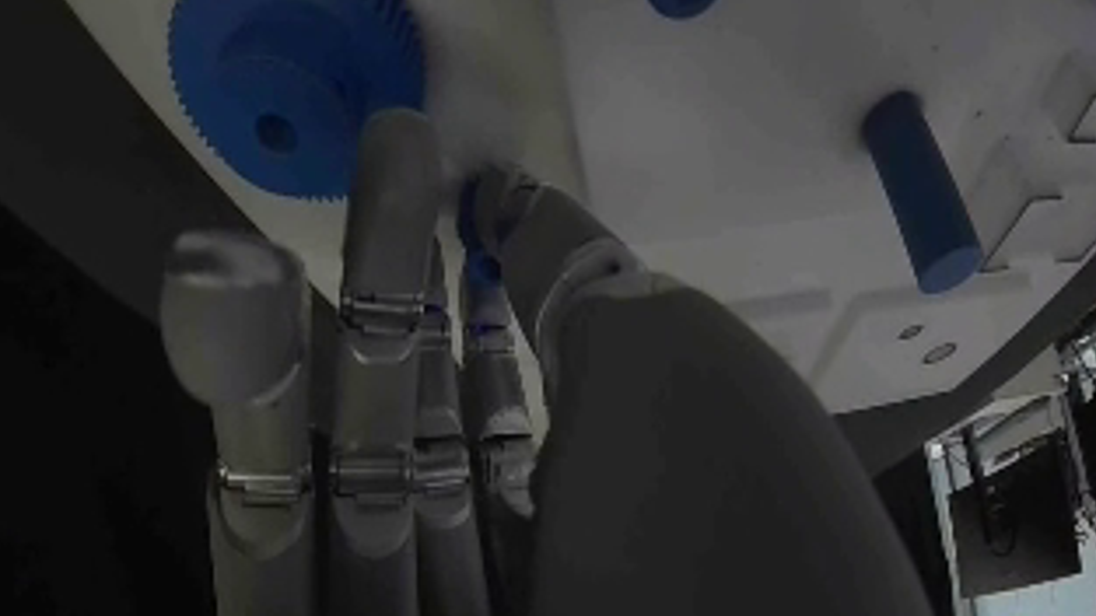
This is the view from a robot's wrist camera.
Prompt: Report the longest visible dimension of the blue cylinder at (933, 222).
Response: 38 millimeters

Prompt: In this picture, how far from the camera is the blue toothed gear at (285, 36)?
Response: 73 millimeters

